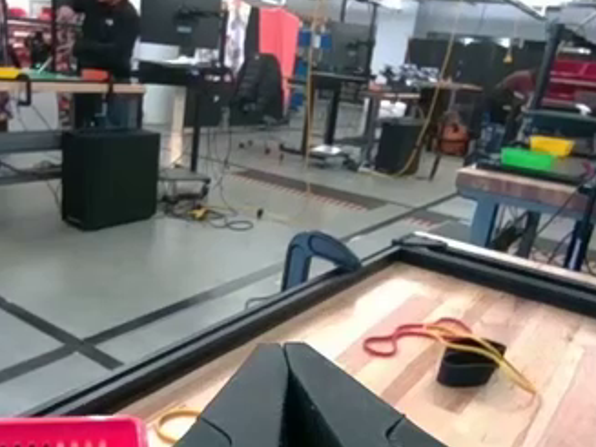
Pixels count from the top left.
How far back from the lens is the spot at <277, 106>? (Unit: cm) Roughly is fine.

Approximately 501 cm

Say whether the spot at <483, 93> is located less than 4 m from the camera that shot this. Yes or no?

No

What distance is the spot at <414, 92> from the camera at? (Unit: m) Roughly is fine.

Approximately 5.31 m

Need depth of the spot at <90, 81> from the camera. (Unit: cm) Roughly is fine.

Approximately 321 cm

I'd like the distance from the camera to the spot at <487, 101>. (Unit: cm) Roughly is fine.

Approximately 494 cm

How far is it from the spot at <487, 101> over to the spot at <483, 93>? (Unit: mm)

Approximately 295 mm

